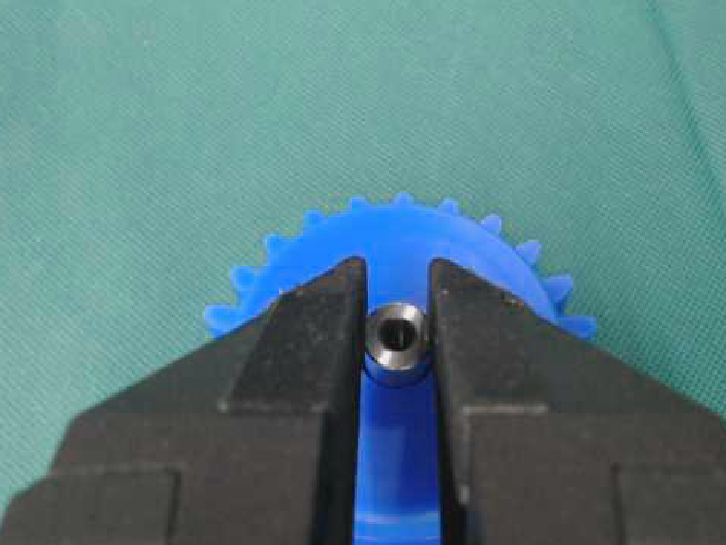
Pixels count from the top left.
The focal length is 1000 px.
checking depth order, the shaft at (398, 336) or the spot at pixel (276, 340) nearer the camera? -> The spot at pixel (276, 340).
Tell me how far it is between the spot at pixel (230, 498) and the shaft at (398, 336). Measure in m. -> 0.072 m.
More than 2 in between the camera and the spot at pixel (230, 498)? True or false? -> True.
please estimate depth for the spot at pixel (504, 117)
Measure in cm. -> 24.5 cm.
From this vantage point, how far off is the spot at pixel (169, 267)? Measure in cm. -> 23.1 cm.
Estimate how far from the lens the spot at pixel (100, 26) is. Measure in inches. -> 10.3 in.
